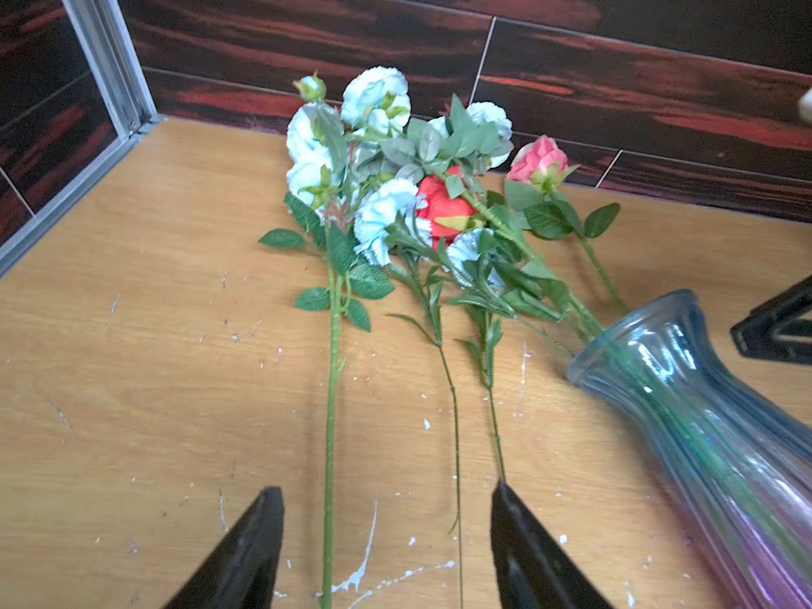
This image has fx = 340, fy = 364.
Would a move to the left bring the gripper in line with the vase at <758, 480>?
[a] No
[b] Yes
[a] No
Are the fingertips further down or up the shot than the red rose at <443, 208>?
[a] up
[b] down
[b] down
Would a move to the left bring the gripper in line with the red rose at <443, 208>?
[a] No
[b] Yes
[a] No
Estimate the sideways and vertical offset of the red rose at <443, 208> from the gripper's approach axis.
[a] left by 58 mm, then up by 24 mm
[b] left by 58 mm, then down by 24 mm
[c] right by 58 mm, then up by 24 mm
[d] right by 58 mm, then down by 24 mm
[c] right by 58 mm, then up by 24 mm
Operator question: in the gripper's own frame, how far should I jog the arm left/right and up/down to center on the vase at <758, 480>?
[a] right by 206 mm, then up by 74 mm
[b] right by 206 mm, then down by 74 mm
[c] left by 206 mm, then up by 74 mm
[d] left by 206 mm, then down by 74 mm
[b] right by 206 mm, then down by 74 mm
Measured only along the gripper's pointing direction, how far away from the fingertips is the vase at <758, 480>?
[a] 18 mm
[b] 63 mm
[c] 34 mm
[b] 63 mm
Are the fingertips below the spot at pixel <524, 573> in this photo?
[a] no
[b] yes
[a] no
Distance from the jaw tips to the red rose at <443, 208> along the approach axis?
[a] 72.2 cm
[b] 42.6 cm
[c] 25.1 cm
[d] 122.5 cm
[c] 25.1 cm
